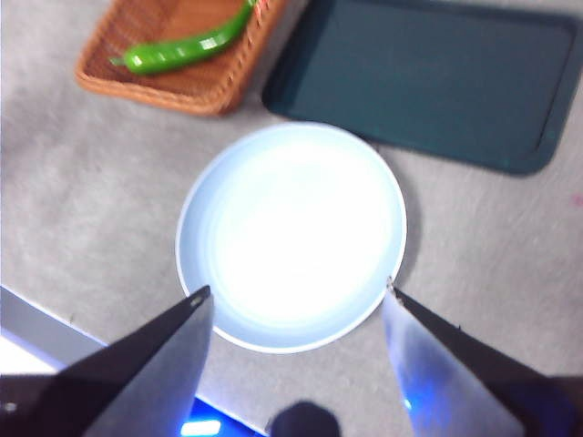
Compute the depth of the spot at (506, 267) in camera coordinates. [centimeters] Its depth is about 31.1 centimetres.
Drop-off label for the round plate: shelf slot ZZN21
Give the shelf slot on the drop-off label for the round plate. Shelf slot ZZN21
How far into the scene is the blue plate located at (291, 235), counting from the camera in centimeters? 36.5 centimetres or so.
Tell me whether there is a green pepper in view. Yes, there is a green pepper in view.
What distance separates the blue plate located at (291, 235) from the spot at (553, 176) in centimeters? I get 21.6 centimetres.
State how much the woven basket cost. Can't tell from the photo.
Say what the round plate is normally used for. It is normally used for serving food.
